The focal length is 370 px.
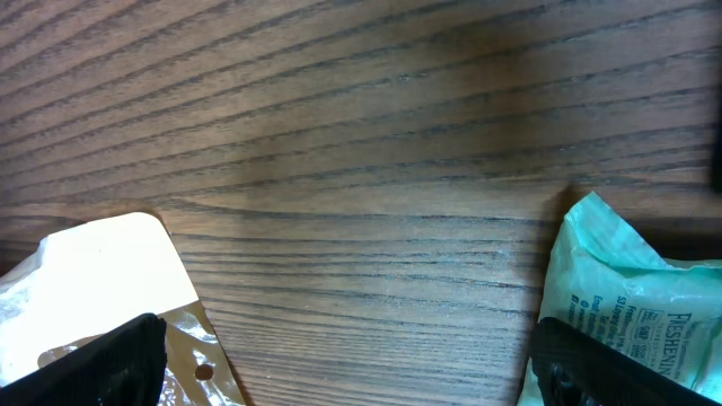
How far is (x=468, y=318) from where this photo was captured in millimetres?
120

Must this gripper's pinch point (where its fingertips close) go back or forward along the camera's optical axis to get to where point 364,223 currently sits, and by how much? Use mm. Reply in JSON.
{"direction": "forward", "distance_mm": 22}

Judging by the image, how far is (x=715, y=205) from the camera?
8.8cm

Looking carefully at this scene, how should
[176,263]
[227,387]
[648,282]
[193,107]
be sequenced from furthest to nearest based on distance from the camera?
[227,387] > [176,263] > [193,107] > [648,282]

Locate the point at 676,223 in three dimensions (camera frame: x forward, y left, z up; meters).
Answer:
(0.092, -0.081, -0.006)

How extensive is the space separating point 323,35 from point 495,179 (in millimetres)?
61

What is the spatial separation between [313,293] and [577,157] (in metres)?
0.10

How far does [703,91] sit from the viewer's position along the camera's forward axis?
80 mm

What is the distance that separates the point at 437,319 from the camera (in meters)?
0.12

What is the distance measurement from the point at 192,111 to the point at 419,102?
7.2 centimetres

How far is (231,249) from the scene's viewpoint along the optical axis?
0.446ft

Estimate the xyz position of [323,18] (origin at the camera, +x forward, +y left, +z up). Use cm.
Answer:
(9.5, 0.9, 4.8)

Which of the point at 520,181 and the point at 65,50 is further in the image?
the point at 65,50

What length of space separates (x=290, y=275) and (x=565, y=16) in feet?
0.37

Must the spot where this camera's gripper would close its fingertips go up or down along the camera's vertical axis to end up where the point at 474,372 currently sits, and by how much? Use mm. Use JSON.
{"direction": "down", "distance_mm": 26}

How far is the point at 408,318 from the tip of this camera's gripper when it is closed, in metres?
0.04

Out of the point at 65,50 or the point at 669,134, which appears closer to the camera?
the point at 669,134

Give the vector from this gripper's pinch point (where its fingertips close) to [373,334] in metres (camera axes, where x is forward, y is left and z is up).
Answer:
(0.039, -0.006, -0.014)

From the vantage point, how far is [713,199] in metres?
0.09

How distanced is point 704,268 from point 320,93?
10.2cm

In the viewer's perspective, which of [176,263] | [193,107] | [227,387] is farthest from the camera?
[227,387]

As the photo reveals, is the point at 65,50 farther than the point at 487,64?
Yes

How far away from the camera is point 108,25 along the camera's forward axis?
113 millimetres

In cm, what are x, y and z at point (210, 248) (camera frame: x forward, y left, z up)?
(13.9, 5.6, -1.8)

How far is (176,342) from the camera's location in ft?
0.54

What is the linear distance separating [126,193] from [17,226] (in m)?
0.07

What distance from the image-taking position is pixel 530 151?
0.311ft
